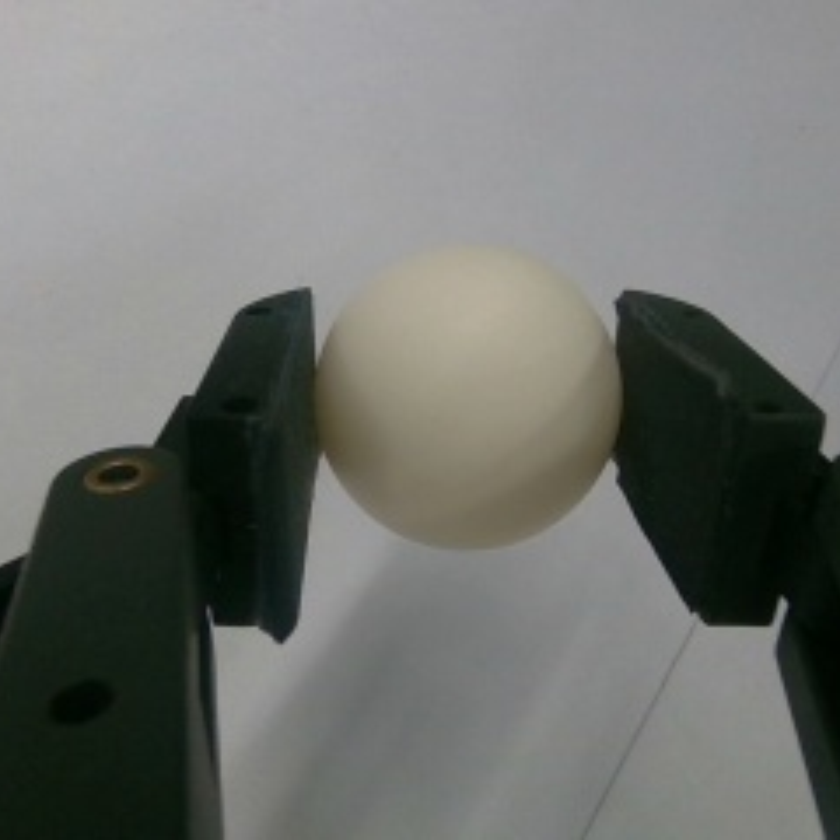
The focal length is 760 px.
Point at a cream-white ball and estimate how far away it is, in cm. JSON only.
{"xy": [467, 400], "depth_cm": 9.2}
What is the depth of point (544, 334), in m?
0.10
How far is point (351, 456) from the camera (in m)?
0.10
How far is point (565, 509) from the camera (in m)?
0.10
